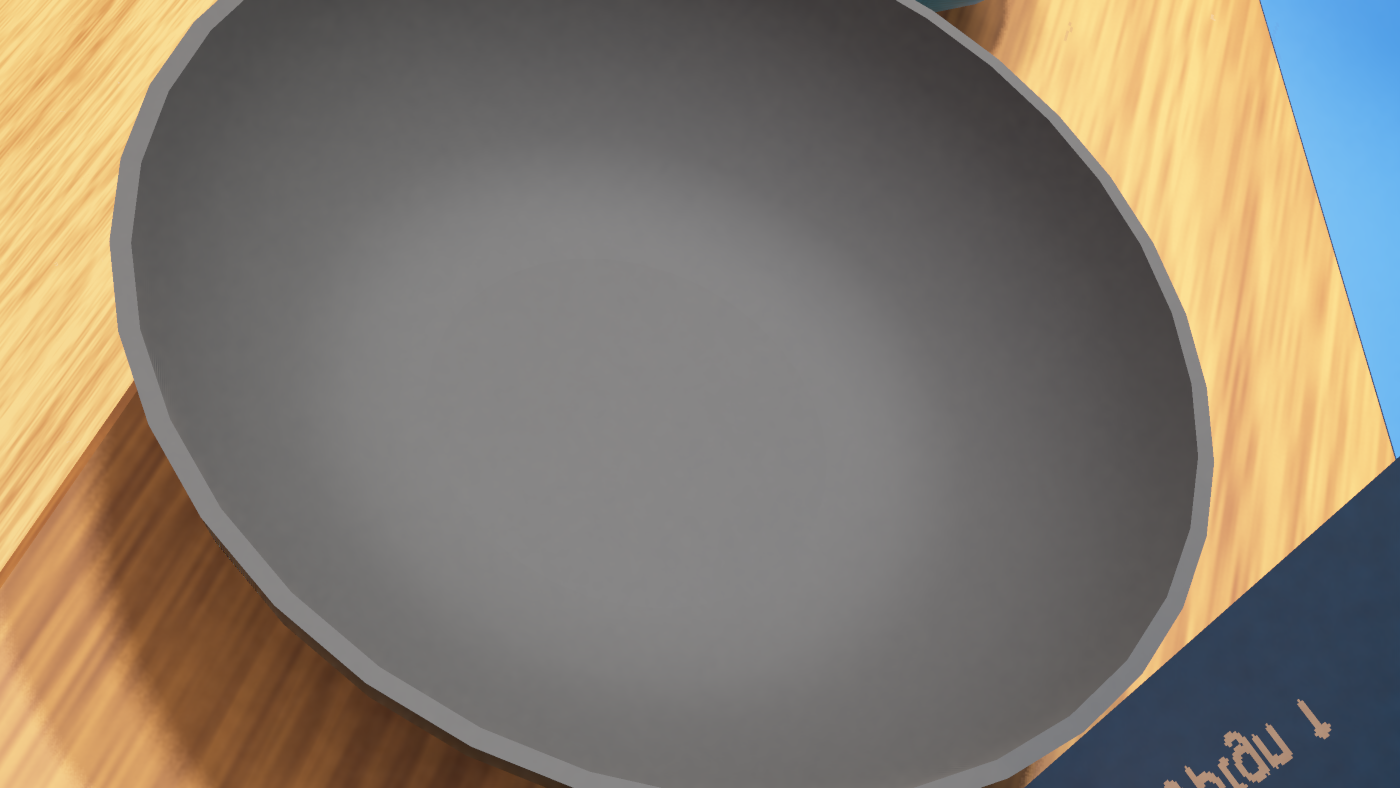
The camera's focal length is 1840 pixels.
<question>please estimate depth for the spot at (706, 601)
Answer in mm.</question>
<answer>310 millimetres.</answer>
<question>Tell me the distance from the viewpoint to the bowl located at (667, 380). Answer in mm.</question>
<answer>335 millimetres.</answer>
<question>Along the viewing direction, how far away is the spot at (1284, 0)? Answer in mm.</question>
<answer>473 millimetres.</answer>
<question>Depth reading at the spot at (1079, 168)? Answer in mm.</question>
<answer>341 millimetres.</answer>
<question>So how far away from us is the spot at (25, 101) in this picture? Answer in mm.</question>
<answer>1145 millimetres.</answer>
